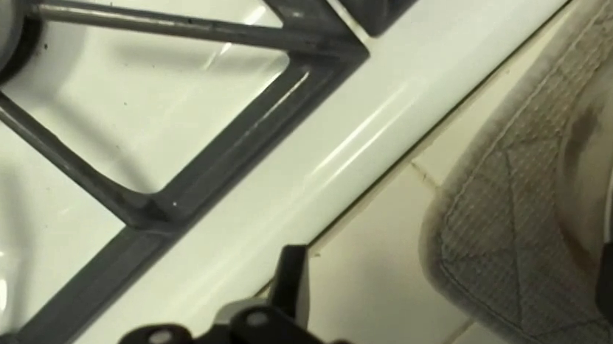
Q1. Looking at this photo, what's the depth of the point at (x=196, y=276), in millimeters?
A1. 246 mm.

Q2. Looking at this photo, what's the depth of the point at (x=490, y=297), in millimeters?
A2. 239 mm.

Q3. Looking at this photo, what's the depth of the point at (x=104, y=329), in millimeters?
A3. 250 mm.

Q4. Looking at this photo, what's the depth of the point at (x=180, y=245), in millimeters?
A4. 243 mm.

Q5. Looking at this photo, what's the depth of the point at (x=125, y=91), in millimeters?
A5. 253 mm.

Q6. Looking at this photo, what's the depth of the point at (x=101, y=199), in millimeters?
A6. 211 mm.

